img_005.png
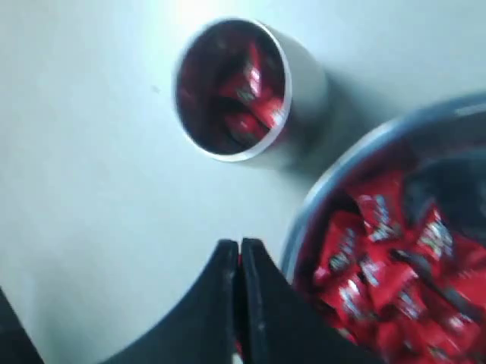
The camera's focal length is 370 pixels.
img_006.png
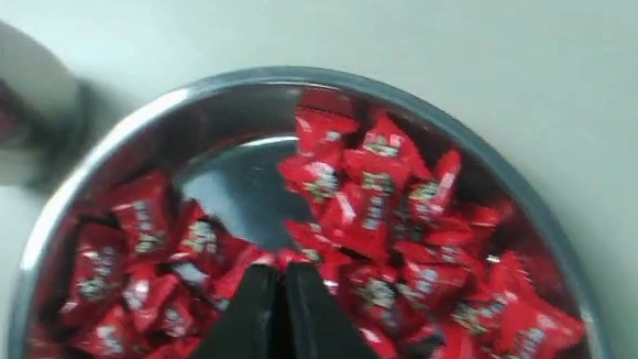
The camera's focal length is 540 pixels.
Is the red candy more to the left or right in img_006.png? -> left
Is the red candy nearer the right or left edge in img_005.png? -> right
